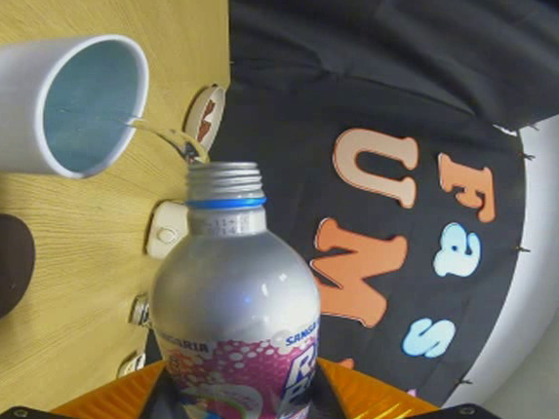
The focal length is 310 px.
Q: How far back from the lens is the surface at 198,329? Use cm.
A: Approximately 9.2 centimetres.
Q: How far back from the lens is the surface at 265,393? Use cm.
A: Approximately 10.0 centimetres.
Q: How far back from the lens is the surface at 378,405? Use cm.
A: Approximately 8.9 centimetres.
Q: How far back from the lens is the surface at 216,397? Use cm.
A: Approximately 9.9 centimetres.
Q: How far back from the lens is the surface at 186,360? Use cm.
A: Approximately 9.7 centimetres.
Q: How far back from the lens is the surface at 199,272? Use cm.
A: Approximately 9.8 centimetres.
